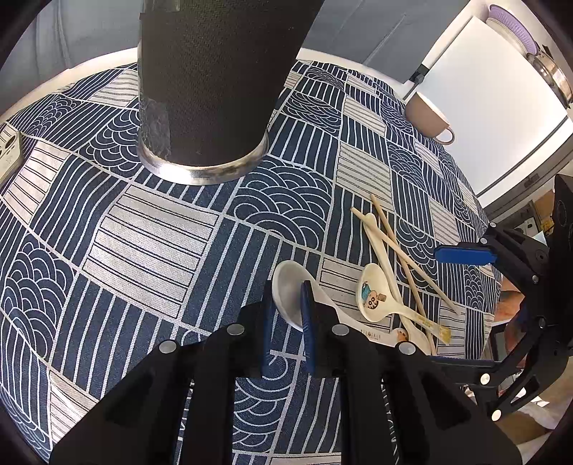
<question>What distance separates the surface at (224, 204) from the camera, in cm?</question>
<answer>~14.7 cm.</answer>
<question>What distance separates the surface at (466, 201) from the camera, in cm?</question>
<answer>~33.2 cm.</answer>
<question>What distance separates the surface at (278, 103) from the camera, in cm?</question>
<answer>~22.4 cm.</answer>
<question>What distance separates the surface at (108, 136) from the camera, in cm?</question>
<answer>~13.3 cm.</answer>
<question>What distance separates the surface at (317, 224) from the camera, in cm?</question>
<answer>~16.7 cm.</answer>
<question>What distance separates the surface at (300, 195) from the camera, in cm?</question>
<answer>~17.5 cm.</answer>
